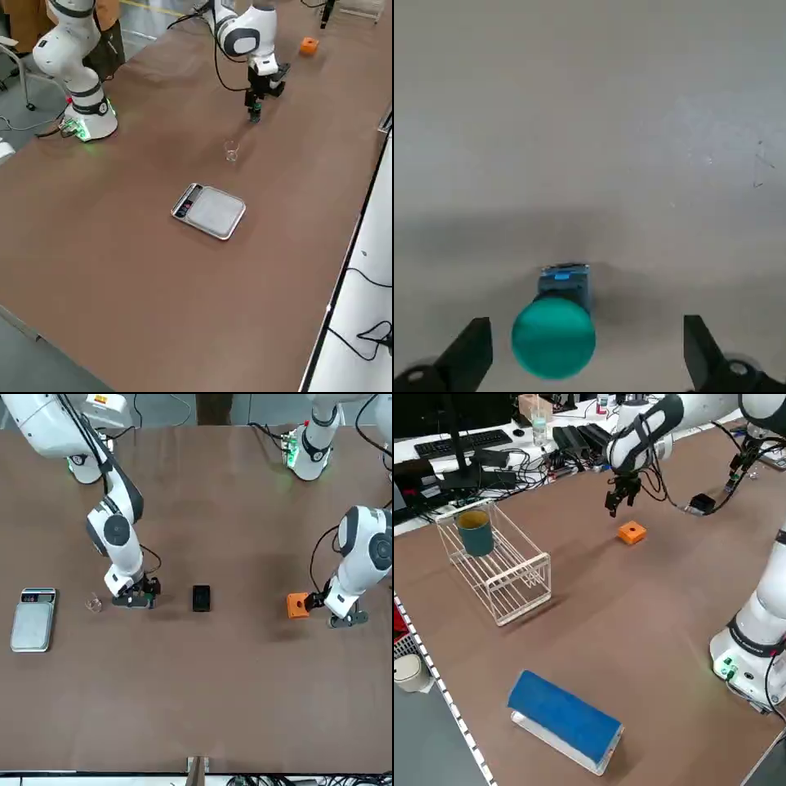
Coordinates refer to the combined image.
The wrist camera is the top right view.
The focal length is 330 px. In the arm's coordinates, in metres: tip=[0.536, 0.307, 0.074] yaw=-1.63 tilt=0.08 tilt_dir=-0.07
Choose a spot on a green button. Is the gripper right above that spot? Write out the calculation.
Green button: pixel (553, 332)
Spot straight below the gripper: (590, 318)
Offset right in the picture ≈ -0.017 m
Offset up in the picture ≈ -0.005 m
Picture right, in the arm's axes = (cos(yaw), sin(yaw)) = (cos(-1.63), sin(-1.63)) = (-0.059, -0.998)
Picture up, in the arm's axes = (-sin(yaw), cos(yaw)) = (0.998, -0.059)
Move = offset right · picture right + offset up · picture up = -0.017 · (-0.059, -0.998) + (-0.005) · (0.998, -0.059) = (-0.004, 0.017) m
New position = tip + move = (0.536, 0.307) + (-0.004, 0.017) = (0.532, 0.324) m
Length of the move = √((-0.004)² + 0.017²) = 0.017 m
Lined up (within 0.02 m)? 0.017 < 0.02, so yes
